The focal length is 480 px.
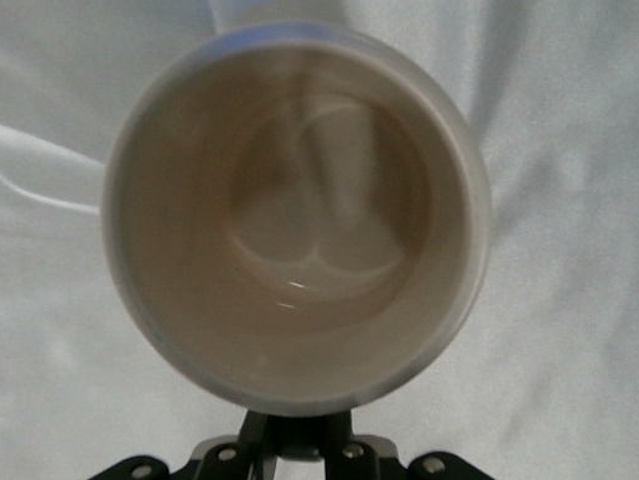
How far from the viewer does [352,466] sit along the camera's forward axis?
0.365 ft

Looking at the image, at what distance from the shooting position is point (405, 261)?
19.8 cm

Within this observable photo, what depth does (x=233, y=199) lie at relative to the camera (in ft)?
0.630

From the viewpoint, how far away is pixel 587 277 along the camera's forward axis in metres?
0.219

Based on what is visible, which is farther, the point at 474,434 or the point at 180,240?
the point at 474,434

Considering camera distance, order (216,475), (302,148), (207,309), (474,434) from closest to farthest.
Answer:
(216,475) → (207,309) → (302,148) → (474,434)

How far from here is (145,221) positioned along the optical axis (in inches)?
5.51

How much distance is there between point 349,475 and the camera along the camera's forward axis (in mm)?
107

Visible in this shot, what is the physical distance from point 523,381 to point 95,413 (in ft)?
0.701

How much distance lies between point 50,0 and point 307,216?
0.149 m

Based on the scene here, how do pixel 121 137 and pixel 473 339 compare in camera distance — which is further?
pixel 473 339

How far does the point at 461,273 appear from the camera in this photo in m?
0.161

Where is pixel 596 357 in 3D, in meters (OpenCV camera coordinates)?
(0.133, 0.057, 0.225)

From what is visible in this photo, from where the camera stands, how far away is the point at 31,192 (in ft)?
0.743

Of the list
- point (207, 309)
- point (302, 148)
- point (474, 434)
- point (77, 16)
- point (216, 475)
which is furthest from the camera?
point (474, 434)

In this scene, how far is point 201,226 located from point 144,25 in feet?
0.336

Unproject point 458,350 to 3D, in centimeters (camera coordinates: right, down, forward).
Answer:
(6.7, 5.3, 22.8)

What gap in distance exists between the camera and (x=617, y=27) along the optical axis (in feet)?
0.654

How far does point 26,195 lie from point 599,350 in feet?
0.924

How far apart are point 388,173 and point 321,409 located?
10.5 cm

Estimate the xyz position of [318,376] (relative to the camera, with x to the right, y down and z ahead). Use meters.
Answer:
(0.000, 0.039, 0.136)

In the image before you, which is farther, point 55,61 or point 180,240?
point 55,61

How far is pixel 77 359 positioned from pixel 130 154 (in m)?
0.155
